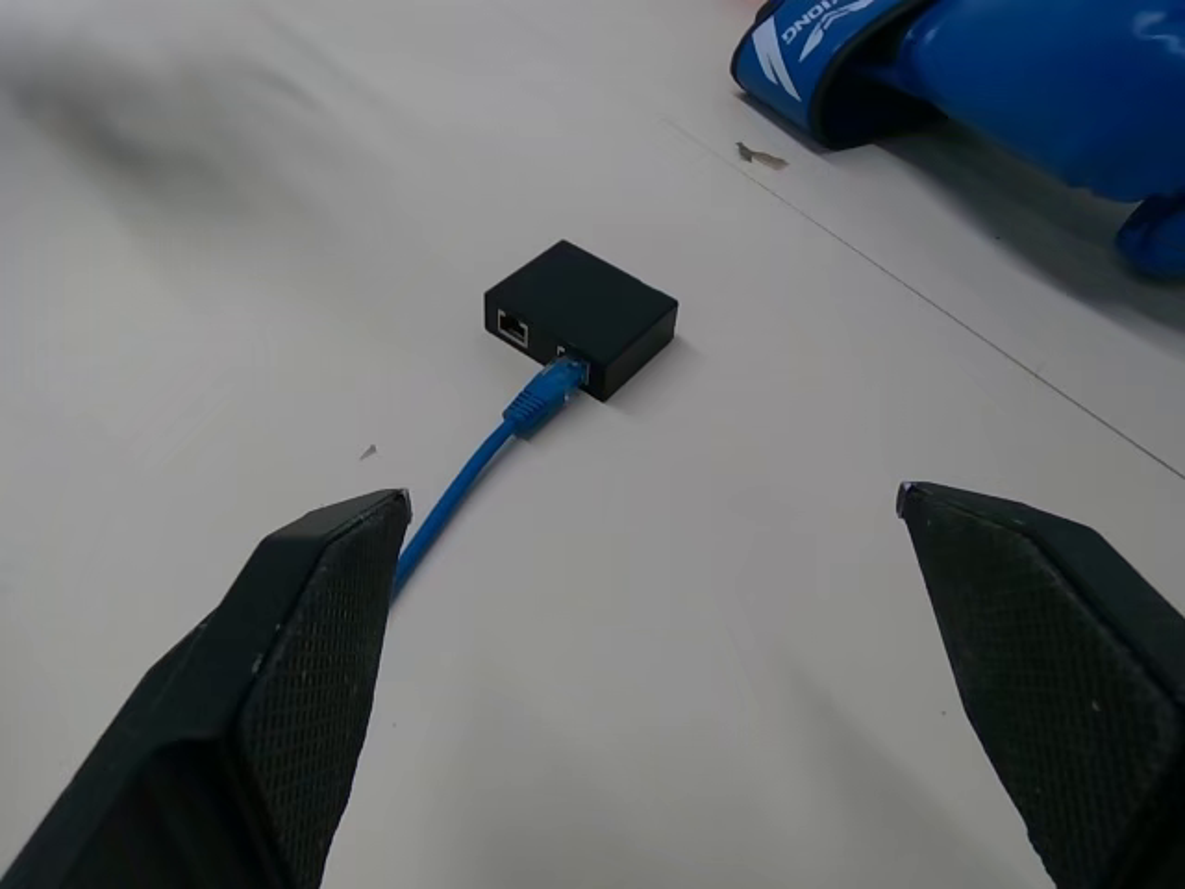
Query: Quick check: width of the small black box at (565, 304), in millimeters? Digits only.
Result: 58
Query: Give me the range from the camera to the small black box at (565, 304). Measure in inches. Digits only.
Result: 10.0
